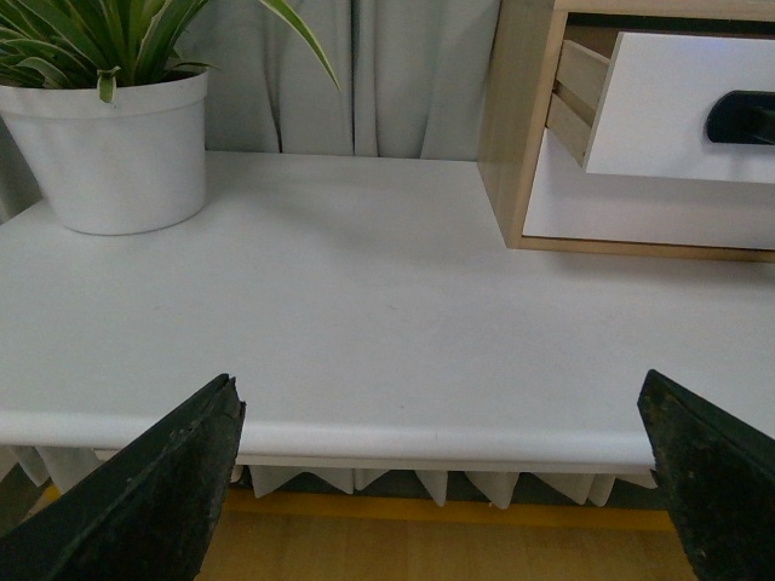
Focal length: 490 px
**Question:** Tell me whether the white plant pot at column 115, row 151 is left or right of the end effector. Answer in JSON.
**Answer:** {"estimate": "left"}

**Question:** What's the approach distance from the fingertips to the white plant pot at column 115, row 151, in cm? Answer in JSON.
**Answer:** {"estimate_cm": 33.6}

